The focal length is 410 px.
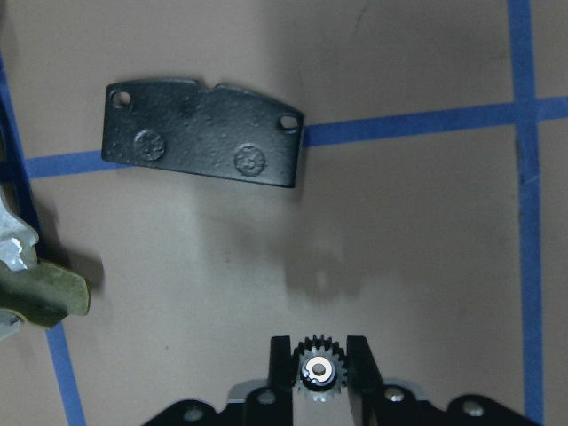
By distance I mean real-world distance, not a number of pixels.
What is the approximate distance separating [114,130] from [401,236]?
14.3cm

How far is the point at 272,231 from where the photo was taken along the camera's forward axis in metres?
0.201

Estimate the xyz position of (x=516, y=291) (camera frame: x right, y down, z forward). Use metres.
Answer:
(0.114, 0.038, 0.204)

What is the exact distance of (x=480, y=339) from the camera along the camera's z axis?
20.9 cm

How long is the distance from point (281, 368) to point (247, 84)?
4.90 inches

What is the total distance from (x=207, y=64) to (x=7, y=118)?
0.099m

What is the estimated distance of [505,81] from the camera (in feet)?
0.613

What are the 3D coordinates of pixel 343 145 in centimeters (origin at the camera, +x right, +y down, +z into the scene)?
(2.7, -3.2, 19.3)

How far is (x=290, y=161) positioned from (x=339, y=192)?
0.029 m

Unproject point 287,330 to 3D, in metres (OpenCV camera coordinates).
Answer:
(0.000, 0.059, 0.210)

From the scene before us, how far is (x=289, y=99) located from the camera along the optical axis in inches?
7.48

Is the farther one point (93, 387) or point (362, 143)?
point (93, 387)

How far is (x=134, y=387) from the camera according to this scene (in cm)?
21.7

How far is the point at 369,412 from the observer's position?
0.374 ft

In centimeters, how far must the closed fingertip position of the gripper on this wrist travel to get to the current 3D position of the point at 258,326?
5.6

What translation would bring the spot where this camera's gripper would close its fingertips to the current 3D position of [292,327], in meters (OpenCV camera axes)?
(-0.009, 0.000, 0.049)

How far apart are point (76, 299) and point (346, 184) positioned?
13.8cm

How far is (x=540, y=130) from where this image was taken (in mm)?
190

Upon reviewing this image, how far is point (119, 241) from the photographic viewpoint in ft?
0.667

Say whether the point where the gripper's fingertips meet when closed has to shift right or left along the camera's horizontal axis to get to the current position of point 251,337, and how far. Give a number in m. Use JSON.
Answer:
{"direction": "left", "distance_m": 0.030}

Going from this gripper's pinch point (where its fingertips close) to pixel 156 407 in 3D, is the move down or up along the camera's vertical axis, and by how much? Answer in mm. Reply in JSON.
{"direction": "down", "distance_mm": 45}

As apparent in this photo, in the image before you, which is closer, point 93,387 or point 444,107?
point 444,107

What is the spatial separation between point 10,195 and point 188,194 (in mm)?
88

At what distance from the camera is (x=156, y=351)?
213 mm
